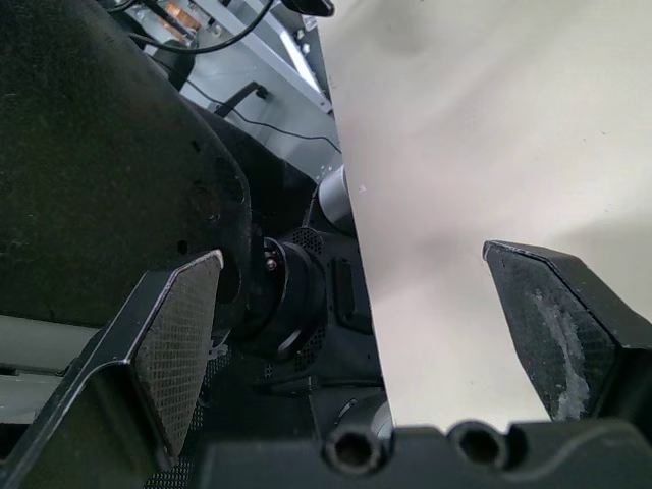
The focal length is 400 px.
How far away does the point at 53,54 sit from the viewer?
5.98 inches

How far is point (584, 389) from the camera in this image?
6.6 centimetres

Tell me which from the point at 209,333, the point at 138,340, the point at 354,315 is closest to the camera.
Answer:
the point at 138,340

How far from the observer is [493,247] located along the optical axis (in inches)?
3.90

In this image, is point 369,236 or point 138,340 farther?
point 369,236

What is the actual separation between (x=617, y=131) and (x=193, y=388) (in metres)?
0.166

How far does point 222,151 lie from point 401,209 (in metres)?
0.107

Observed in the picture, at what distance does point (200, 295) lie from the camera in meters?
0.091

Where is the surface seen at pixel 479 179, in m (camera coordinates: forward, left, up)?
(0.176, -0.068, 0.028)

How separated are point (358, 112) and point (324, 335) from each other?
0.503ft

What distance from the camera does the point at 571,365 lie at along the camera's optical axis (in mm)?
69

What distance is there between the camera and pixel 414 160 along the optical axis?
0.679ft

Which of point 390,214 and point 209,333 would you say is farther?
point 390,214

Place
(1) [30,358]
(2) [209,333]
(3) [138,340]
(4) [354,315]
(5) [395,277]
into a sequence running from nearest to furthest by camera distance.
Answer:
1. (3) [138,340]
2. (2) [209,333]
3. (1) [30,358]
4. (5) [395,277]
5. (4) [354,315]

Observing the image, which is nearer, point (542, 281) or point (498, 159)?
point (542, 281)

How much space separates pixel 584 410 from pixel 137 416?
0.245 ft

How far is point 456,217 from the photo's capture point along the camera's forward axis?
17.7 cm

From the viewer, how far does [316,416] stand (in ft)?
0.929

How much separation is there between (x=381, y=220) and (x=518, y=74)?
0.306ft

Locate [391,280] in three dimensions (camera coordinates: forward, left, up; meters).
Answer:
(0.190, -0.031, -0.018)

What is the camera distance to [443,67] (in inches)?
8.49

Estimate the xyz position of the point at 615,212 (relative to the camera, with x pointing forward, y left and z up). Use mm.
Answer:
(136, -101, 10)

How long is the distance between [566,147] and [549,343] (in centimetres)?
11.2
